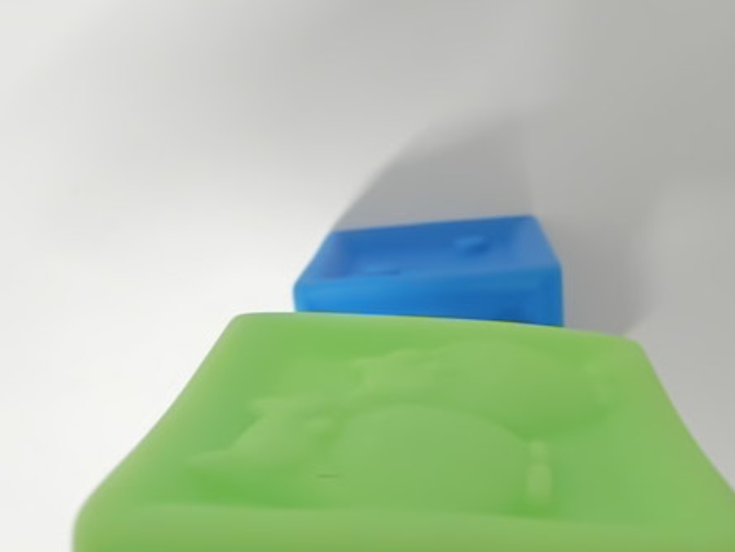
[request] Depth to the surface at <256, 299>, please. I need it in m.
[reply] 0.220
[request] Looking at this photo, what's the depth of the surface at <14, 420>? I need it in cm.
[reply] 23.4
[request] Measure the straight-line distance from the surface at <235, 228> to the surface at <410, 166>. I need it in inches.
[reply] 1.9
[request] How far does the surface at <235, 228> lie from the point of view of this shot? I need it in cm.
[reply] 21.6
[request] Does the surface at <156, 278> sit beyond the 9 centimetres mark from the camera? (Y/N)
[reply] Y.
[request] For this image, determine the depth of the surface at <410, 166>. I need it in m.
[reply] 0.208
